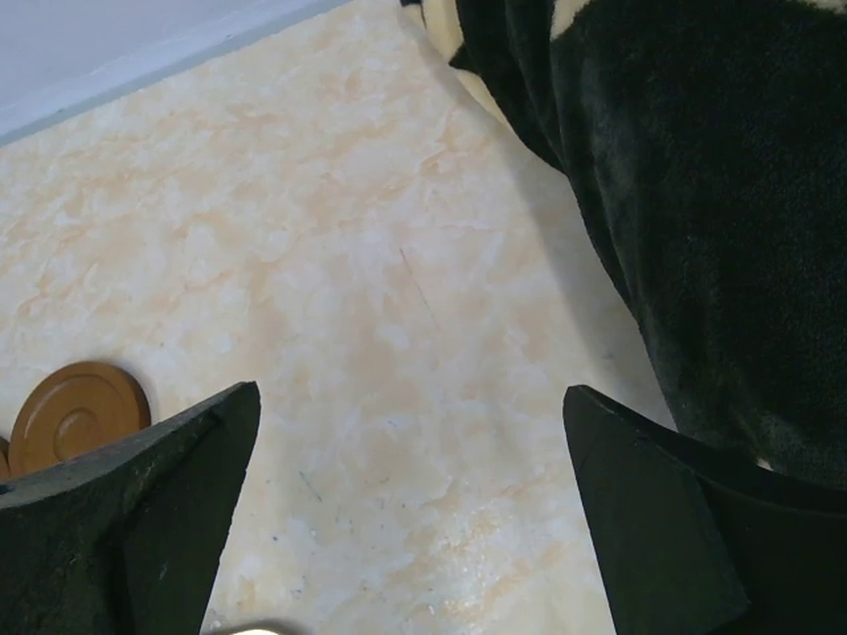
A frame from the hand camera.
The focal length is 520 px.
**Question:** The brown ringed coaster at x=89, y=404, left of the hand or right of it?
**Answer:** Left

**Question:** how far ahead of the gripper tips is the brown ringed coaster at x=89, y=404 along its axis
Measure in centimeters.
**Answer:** Approx. 11.3 centimeters

